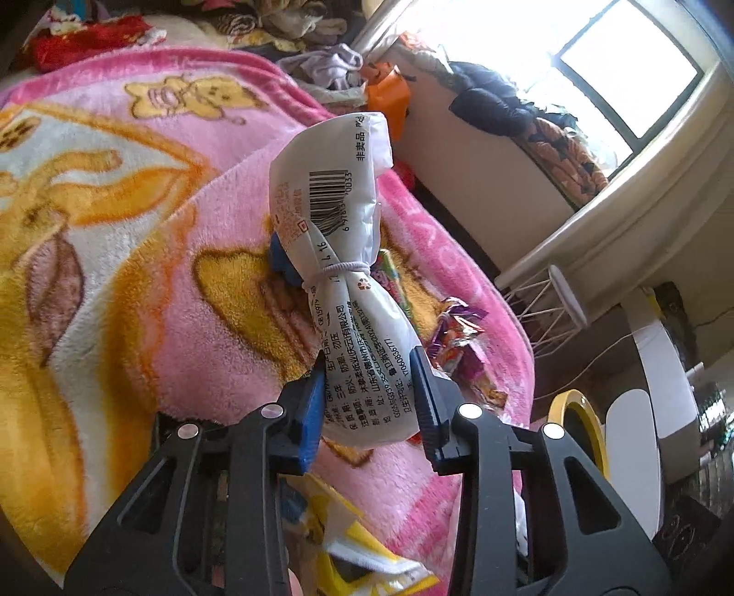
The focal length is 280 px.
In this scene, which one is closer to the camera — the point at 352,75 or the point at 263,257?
the point at 263,257

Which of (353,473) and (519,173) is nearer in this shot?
(353,473)

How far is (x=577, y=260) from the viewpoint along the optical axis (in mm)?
1066

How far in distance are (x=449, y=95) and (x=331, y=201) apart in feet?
4.989

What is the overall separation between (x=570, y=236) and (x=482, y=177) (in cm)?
55.1

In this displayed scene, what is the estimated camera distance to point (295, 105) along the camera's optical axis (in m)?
0.353

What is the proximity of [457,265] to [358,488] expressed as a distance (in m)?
0.265

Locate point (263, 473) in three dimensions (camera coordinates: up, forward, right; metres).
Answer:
(-0.043, 0.053, -0.024)

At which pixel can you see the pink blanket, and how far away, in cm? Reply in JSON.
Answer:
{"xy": [193, 294], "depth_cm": 13.7}

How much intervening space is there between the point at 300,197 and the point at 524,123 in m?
1.394

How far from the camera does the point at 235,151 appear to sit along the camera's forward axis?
0.235 m

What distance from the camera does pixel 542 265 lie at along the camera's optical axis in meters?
1.065

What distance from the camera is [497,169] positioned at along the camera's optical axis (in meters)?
1.212

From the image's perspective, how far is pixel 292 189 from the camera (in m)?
0.118

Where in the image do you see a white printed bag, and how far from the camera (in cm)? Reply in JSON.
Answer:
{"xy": [340, 220], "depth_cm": 11.6}

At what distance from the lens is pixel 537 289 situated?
41.04 inches

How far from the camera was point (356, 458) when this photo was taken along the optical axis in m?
0.142

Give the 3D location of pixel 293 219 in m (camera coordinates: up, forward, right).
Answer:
(0.031, 0.118, -0.032)
